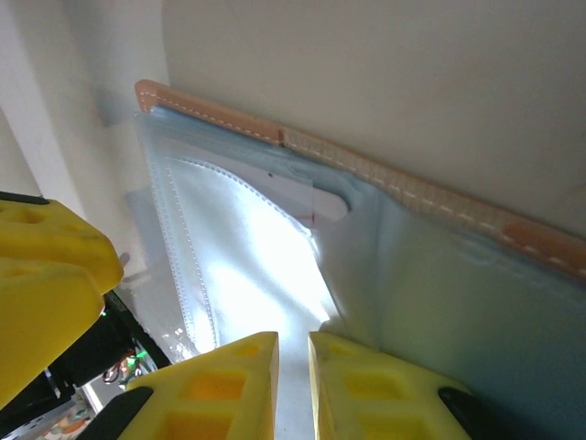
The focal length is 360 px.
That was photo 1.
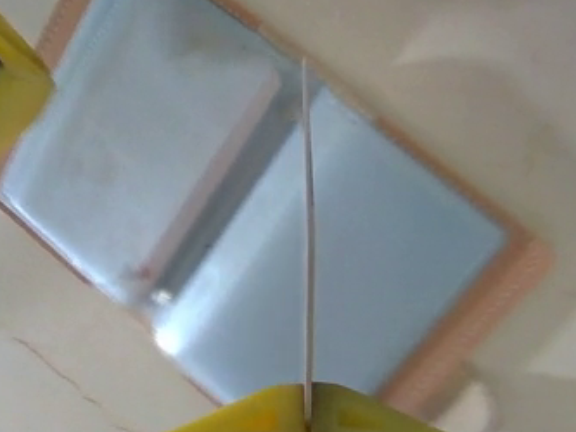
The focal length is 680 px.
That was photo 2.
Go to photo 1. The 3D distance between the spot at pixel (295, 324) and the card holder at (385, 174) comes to 2.1in.
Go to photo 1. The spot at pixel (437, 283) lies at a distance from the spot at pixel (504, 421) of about 1.1in.
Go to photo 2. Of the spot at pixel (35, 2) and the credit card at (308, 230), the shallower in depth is the credit card at (308, 230).
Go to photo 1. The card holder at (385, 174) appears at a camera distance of 2.3in.
